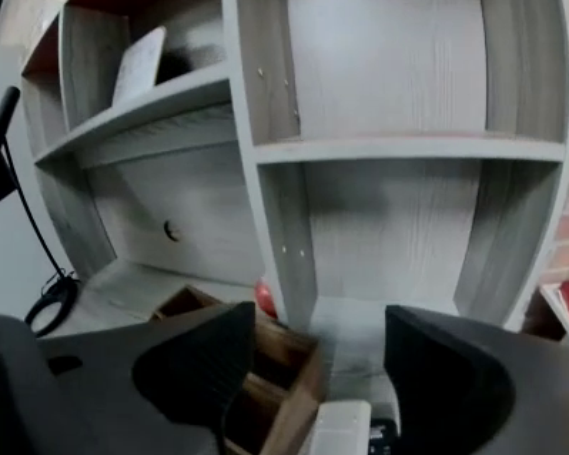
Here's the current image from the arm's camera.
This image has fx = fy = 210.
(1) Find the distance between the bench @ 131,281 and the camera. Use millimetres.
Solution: 503 mm
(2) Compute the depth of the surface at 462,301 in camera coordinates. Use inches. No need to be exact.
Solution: 10 in
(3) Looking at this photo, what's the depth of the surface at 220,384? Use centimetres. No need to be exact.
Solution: 7 cm
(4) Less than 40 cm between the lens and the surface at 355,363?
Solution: Yes
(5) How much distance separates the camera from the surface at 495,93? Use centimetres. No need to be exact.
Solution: 14 cm
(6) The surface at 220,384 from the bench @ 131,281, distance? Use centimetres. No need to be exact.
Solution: 57 cm
